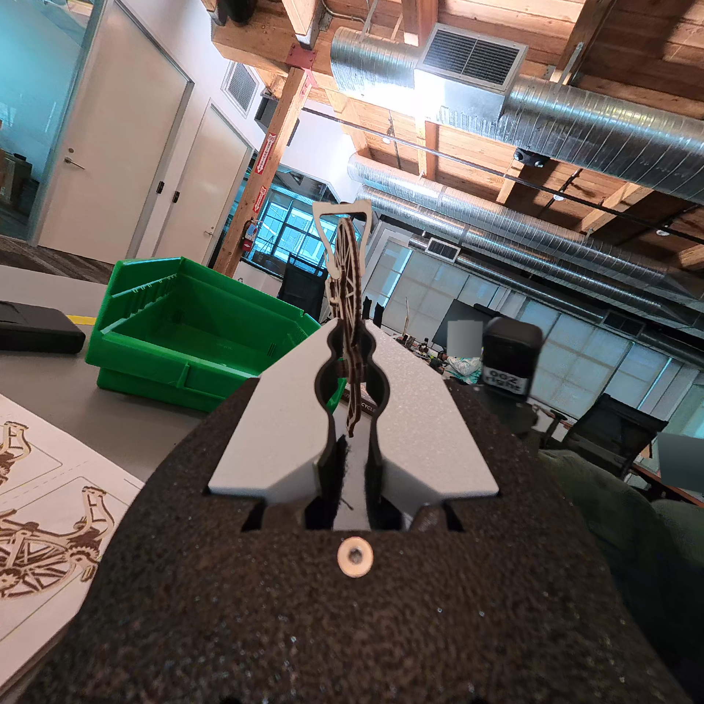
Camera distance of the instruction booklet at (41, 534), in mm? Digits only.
120

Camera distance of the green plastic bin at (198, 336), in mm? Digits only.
459

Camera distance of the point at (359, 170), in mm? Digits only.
4779

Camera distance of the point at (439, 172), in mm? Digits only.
4937

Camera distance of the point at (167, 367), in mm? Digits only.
233

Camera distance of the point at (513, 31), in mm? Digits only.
2455

